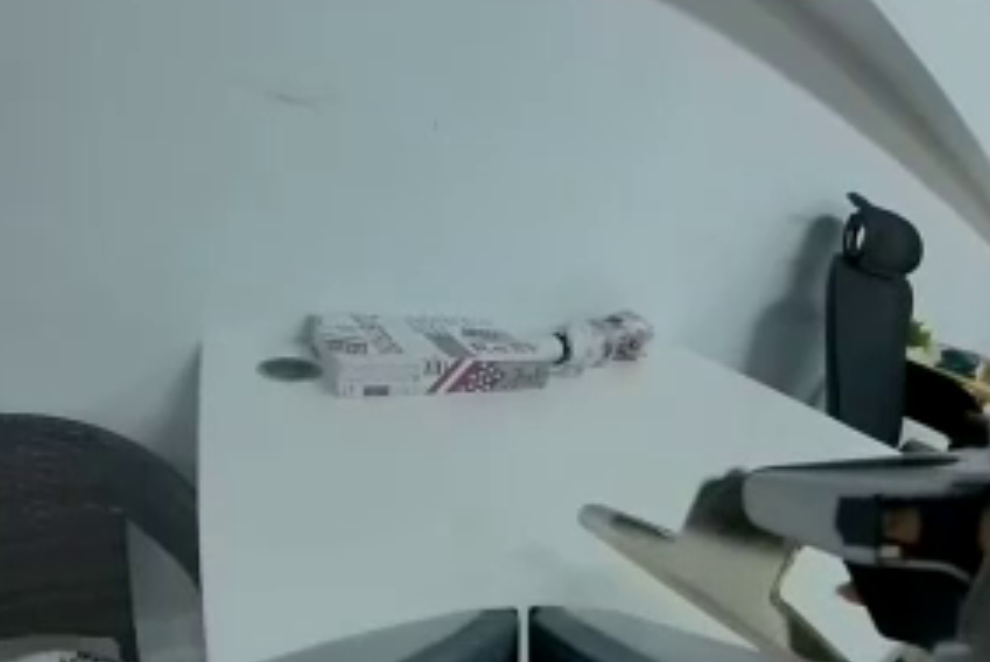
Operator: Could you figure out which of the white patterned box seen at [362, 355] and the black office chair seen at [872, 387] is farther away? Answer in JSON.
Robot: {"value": "black office chair"}
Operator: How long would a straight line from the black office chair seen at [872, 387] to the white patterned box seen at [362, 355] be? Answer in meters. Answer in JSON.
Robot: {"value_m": 1.195}
